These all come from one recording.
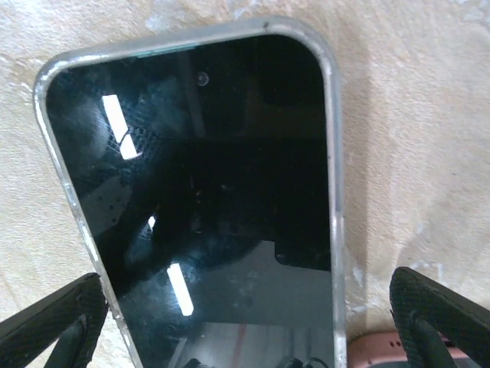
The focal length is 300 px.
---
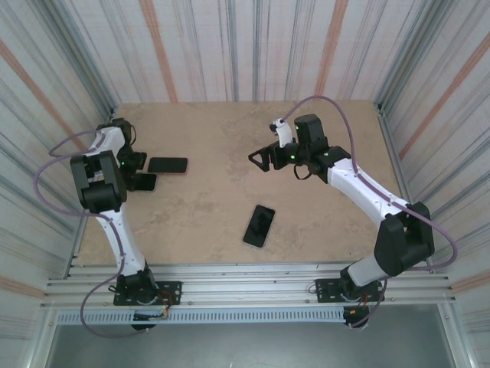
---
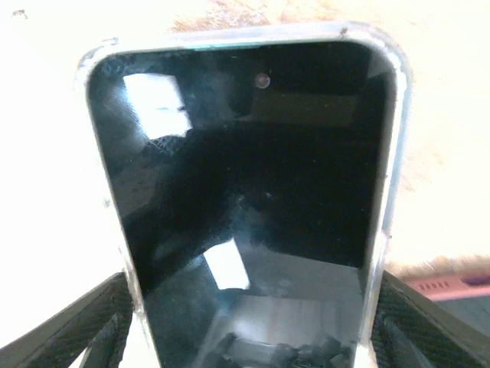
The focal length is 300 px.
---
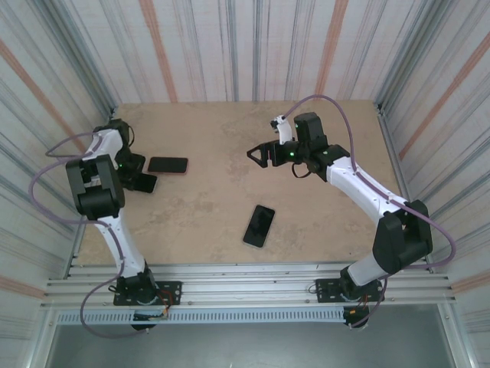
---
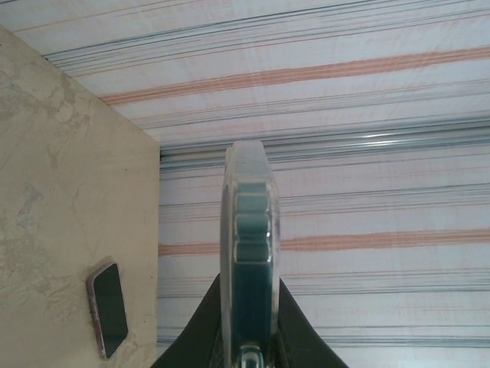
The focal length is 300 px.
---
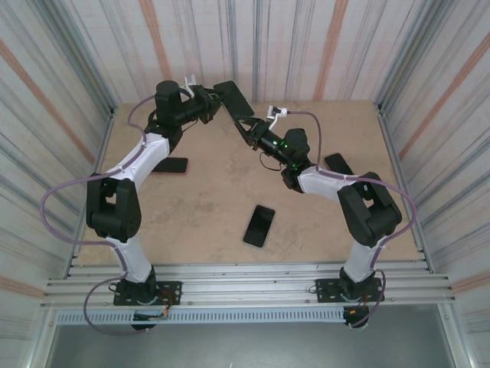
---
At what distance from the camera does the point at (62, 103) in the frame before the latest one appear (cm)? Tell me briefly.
About 44.7 cm.

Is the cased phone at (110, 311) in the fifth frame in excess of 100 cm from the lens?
No.

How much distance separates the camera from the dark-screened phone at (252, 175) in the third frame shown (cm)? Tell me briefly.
8.5 cm.

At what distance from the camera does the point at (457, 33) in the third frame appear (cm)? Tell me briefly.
Looks like 8.4 cm.

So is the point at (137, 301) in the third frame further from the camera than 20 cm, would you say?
No.

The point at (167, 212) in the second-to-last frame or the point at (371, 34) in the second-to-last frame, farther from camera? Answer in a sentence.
It's the point at (167, 212) in the second-to-last frame.

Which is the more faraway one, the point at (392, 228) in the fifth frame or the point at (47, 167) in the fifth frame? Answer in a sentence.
That would be the point at (392, 228) in the fifth frame.

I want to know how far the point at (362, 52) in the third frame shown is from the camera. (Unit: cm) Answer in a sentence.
The camera is 7.5 cm from the point at (362, 52) in the third frame shown.

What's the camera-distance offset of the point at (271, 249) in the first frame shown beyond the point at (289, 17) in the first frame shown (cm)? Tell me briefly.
Looks like 2.2 cm.

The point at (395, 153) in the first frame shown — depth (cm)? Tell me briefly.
8.4 cm.

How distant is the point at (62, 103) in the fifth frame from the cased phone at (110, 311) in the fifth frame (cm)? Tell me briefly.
Somewhere around 34.6 cm.

